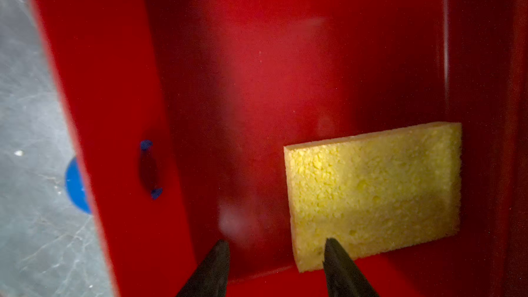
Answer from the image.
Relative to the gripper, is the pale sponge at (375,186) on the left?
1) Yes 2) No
2
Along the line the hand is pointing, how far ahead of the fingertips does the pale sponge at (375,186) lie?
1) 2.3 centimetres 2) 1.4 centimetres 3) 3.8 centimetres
3
